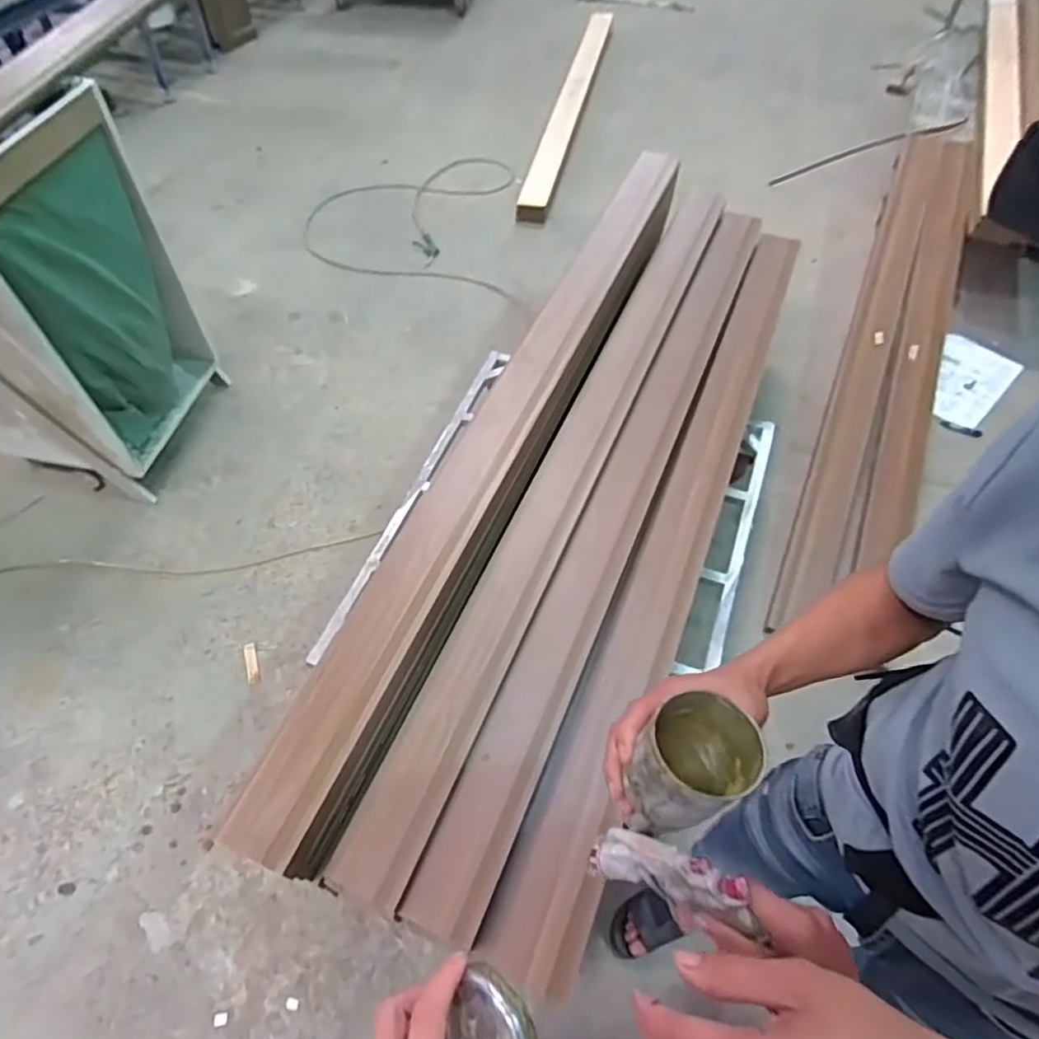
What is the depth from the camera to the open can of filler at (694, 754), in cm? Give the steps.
Edge pixels: (694, 690), (694, 828)
True span parallel to the image plane ≈ 10.6 cm
Span in the image = 828 - 690 = 138 px
Focal length ≈ 640 px
Distance = focal length × true span / span in the image = 640 × 10.6 / 138 = 49.2 cm
